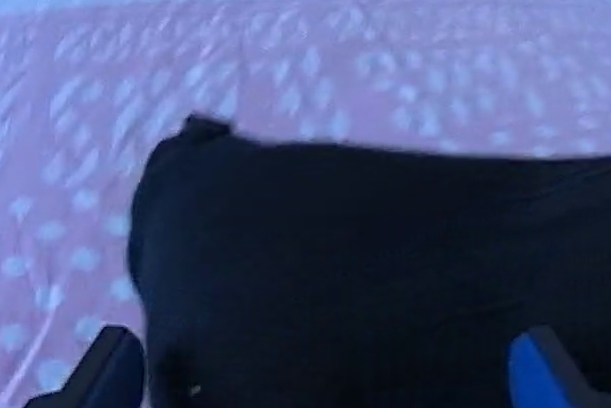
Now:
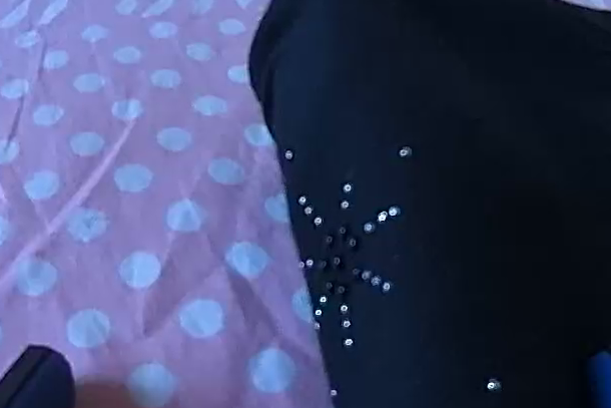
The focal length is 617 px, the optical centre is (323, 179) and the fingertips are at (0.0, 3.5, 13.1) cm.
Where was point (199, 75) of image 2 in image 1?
[115, 253]
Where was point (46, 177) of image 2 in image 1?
out of view
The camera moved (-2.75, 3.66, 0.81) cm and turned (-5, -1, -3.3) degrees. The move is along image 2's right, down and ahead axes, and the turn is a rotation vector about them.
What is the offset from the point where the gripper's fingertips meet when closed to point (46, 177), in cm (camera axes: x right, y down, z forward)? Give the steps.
In image 1: out of view, so can't triangulate
Estimated depth ≈ 14.7 cm
Right of the camera ≈ -7.1 cm
Down from the camera ≈ 0.0 cm
Offset = (right, down, depth) − fingertips = (-7.1, 0.0, 14.7) − (0.0, 3.5, 13.1) = (-7.1, -3.5, 1.6) cm
Between the fingers? no
